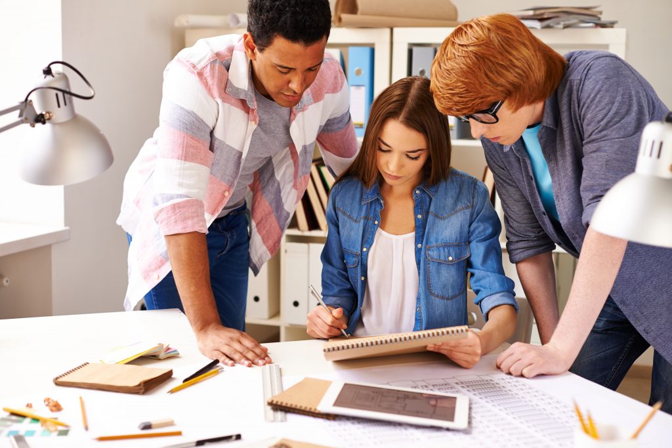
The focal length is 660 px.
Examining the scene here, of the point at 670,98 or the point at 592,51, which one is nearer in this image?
the point at 592,51

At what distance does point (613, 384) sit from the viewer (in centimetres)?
155

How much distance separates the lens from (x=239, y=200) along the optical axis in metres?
1.78

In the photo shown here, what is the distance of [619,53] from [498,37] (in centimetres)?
154

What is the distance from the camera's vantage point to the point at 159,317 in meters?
1.52

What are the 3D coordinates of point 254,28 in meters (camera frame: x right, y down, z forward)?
(-0.17, -0.41, 1.37)

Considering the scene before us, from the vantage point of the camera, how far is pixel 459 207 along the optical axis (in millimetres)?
1536

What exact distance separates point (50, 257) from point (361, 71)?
139cm

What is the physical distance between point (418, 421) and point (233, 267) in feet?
3.09

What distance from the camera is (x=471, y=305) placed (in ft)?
5.38

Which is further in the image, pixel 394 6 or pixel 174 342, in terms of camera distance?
pixel 394 6

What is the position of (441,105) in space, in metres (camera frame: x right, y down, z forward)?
(0.20, -0.23, 1.25)

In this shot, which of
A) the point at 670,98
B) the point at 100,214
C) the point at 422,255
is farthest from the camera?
the point at 670,98

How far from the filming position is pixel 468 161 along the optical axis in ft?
10.2

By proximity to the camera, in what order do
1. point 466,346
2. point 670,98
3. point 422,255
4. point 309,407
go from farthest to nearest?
point 670,98
point 422,255
point 466,346
point 309,407

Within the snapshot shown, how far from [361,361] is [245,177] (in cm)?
65

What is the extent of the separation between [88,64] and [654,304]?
1.94 meters

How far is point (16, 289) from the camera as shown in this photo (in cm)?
216

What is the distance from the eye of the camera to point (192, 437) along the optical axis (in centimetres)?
97

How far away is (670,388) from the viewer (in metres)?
1.39

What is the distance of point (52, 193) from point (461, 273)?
1471 millimetres

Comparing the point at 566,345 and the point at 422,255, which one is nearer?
the point at 566,345

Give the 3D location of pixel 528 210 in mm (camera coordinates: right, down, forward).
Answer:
(431, -31, 1469)
